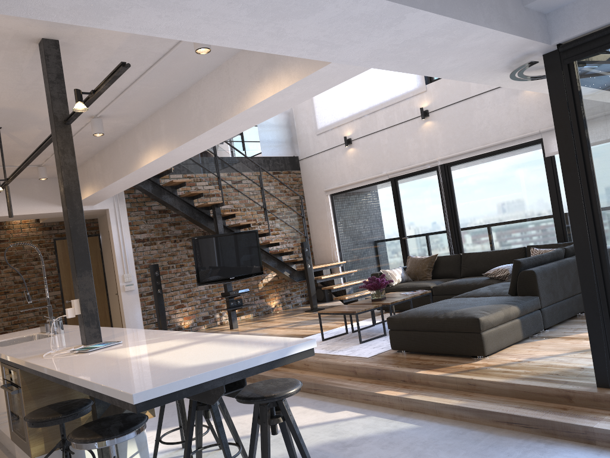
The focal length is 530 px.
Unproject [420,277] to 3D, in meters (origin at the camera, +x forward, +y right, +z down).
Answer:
(7.73, 1.69, 0.59)

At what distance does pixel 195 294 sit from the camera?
8908 millimetres

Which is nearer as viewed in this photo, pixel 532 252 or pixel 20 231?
pixel 532 252

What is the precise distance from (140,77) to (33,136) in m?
1.92

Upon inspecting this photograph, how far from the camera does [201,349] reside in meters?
2.49

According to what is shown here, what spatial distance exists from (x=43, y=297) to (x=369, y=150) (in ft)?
20.1

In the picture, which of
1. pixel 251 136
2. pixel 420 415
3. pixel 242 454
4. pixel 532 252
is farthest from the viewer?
pixel 251 136

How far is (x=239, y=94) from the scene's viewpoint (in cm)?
411

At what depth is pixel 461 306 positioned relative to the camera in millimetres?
4687

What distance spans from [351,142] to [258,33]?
7.31 m

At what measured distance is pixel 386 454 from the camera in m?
3.18

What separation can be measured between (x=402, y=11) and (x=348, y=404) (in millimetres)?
3057

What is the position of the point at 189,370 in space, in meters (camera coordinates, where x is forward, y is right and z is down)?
(2.03, -0.44, 0.51)

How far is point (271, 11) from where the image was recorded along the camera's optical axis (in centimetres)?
210

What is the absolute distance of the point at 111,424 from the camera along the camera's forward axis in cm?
243

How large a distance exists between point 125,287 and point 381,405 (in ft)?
17.3

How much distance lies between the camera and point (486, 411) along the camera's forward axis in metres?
3.38

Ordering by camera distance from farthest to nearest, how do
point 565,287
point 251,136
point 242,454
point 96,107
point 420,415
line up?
point 251,136
point 565,287
point 96,107
point 420,415
point 242,454

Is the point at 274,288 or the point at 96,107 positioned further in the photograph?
the point at 274,288

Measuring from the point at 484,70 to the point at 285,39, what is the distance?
5.20 feet

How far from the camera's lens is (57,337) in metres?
4.13

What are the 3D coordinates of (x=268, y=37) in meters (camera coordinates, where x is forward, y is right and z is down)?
(2.34, -0.16, -0.89)

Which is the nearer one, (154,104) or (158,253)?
(154,104)
